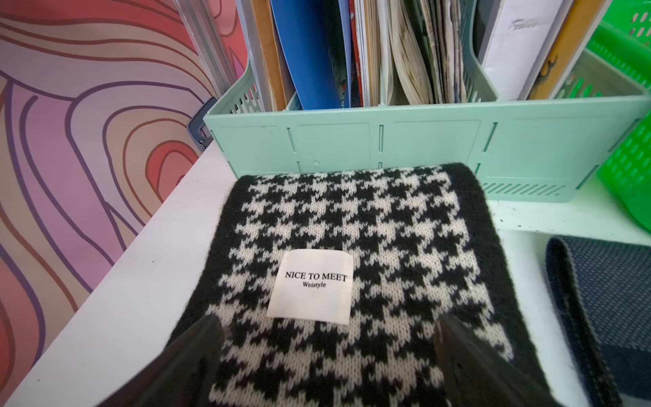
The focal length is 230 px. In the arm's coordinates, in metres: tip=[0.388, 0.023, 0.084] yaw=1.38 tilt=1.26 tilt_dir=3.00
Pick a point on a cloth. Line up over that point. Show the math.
Cloth: at (408, 218)
Where the gripper would land: (334, 349)
Gap right in the picture ≈ 0.054 m
Gap up in the picture ≈ 0.072 m
Picture right, in the arm's axes = (cos(yaw), sin(yaw)) = (cos(1.38), sin(1.38)) = (0.190, 0.982)
Picture up, in the arm's axes = (-sin(yaw), cos(yaw)) = (-0.982, 0.190)
Move = gap right * picture right + gap up * picture up = 0.054 * (0.190, 0.982) + 0.072 * (-0.982, 0.190) = (-0.060, 0.067) m
Target = tip + move = (0.388, 0.023) + (-0.060, 0.067) = (0.328, 0.090) m
Length of the move = sqrt((-0.060)^2 + 0.067^2) = 0.090 m
Lined up before moving (within 0.02 m)? 0.090 >= 0.02, so no
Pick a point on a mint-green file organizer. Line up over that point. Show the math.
Mint-green file organizer: at (534, 147)
Where the gripper would land: (334, 349)
Gap right in the picture ≈ 0.156 m
Gap up in the picture ≈ 0.115 m
Picture right, in the arm's axes = (cos(yaw), sin(yaw)) = (cos(1.38), sin(1.38)) = (0.190, 0.982)
Picture up, in the arm's axes = (-sin(yaw), cos(yaw)) = (-0.982, 0.190)
Move = gap right * picture right + gap up * picture up = 0.156 * (0.190, 0.982) + 0.115 * (-0.982, 0.190) = (-0.083, 0.175) m
Target = tip + move = (0.388, 0.023) + (-0.083, 0.175) = (0.305, 0.198) m
Length of the move = sqrt((-0.083)^2 + 0.175^2) = 0.194 m
Lined up before moving (within 0.02 m)? 0.194 >= 0.02, so no
